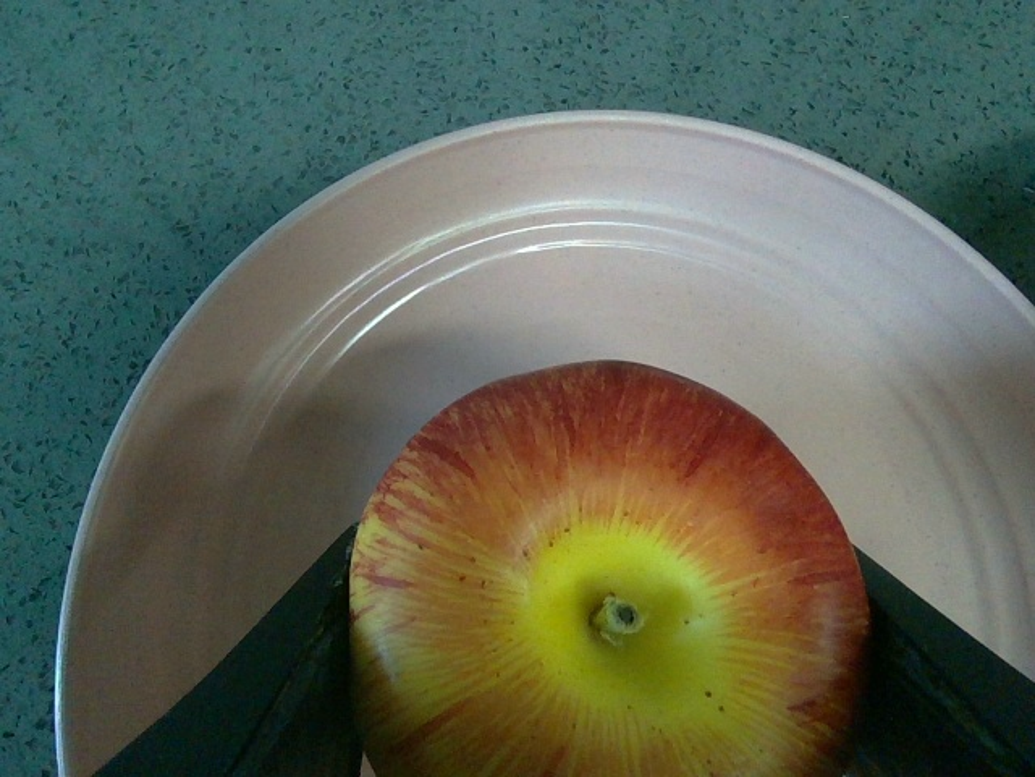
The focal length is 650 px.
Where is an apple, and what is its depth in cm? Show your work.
Location: (605, 581)
Endpoints: (351, 568), (857, 568)
Size in the image = 857 - 351 = 506 px
True size ~ 6.0 cm
Distance from the camera = focal length * true size / size in the image = 650 * 6.0 / 506 = 7.7 cm
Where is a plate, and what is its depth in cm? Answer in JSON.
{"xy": [709, 251], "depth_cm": 15.3}
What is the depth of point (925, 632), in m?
0.072
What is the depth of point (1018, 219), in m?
0.170
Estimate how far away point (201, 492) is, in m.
0.130
